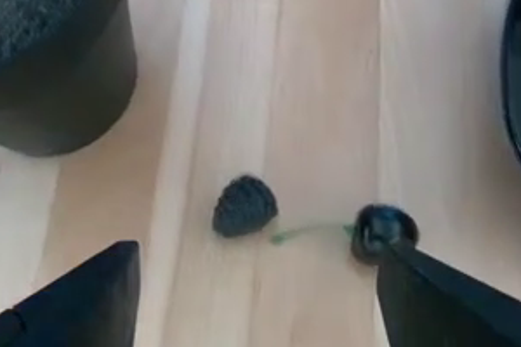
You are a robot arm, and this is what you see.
[request] Suppose the dark berry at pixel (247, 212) is moved to where the dark round cherry at pixel (386, 229) now sits. Which way does it go in the image, right or left?
1: right
2: left
[reply] 1
[request] To keep a tool well away from the dark round cherry at pixel (386, 229), on which side of the dark berry should it wait, right or left in the image?
1: right
2: left
[reply] 2
